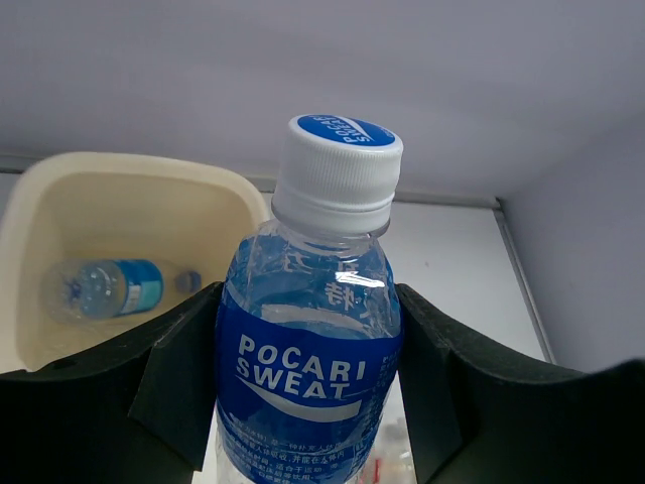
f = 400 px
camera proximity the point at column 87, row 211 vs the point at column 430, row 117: point at column 87, row 211
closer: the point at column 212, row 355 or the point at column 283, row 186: point at column 283, row 186
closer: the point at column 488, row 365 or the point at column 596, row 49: point at column 488, row 365
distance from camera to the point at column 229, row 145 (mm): 625
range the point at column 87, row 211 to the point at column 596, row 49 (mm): 683
